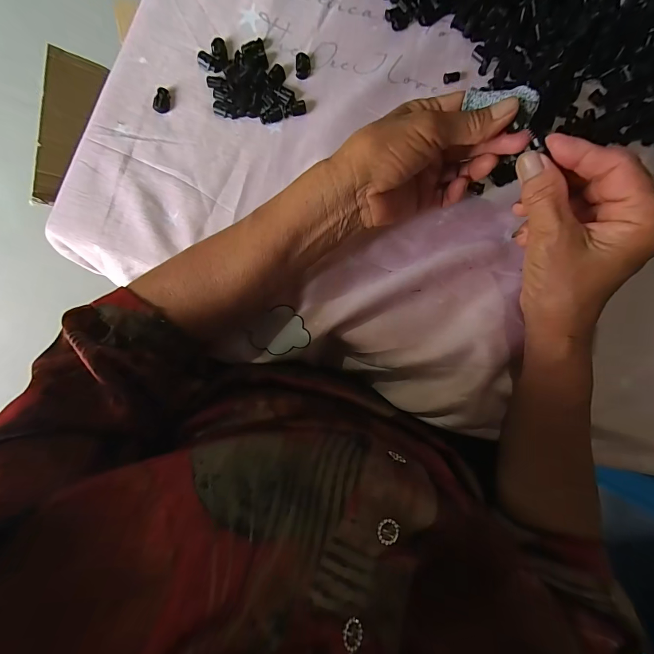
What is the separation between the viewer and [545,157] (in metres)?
0.207

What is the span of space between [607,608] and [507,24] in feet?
1.569

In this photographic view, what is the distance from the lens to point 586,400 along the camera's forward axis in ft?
0.782

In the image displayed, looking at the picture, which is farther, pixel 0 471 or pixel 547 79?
pixel 547 79

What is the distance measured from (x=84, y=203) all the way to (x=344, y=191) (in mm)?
244

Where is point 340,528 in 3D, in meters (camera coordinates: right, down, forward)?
(0.006, 0.097, 0.159)

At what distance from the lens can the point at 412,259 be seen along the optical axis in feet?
0.959

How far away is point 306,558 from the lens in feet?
0.505

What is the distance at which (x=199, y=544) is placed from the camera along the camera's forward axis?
14.4 centimetres

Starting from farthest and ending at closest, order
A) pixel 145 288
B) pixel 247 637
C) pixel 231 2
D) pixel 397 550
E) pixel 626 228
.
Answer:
pixel 231 2
pixel 145 288
pixel 626 228
pixel 397 550
pixel 247 637

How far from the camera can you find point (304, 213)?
0.741ft

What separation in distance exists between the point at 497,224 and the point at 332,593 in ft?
0.988

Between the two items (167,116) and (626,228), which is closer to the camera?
(626,228)

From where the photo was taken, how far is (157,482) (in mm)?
160

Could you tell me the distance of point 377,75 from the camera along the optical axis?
12.14 inches

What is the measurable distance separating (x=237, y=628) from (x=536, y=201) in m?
0.277

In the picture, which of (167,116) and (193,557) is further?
(167,116)

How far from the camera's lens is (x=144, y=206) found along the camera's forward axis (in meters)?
0.300

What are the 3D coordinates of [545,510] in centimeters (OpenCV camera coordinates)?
(16.3, 13.7, 24.7)

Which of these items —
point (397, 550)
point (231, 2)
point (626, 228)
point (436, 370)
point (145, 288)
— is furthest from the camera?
point (231, 2)

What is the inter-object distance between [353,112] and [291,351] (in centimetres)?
22.9

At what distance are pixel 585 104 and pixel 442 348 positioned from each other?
26.6 cm

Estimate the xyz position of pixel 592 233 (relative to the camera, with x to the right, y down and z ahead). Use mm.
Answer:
(163, -57, 203)
